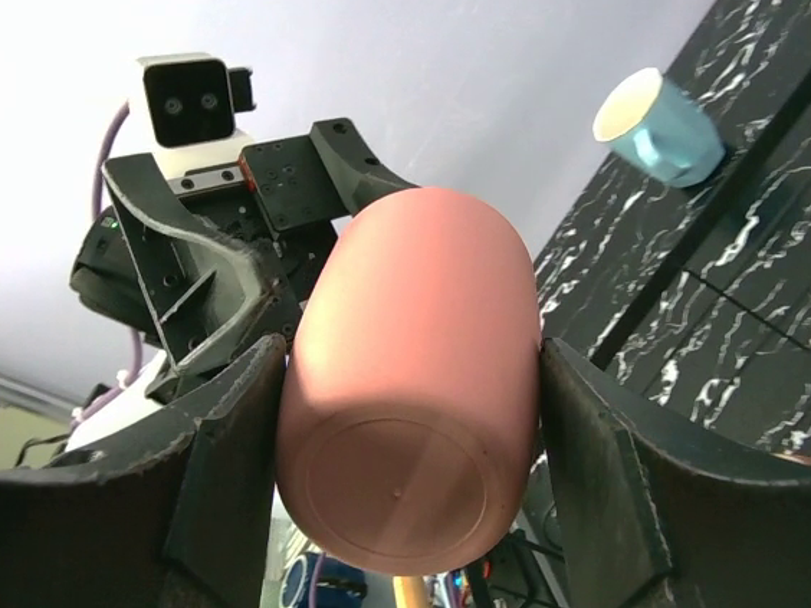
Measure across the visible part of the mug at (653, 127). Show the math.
True size ~ 12.8 cm
Endpoints: (613, 92), (709, 176)
Apparent size = sqrt((709 - 613)**2 + (176 - 92)**2) = 128 px
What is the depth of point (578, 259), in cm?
69.7
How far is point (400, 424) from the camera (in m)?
0.110
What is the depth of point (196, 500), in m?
0.078
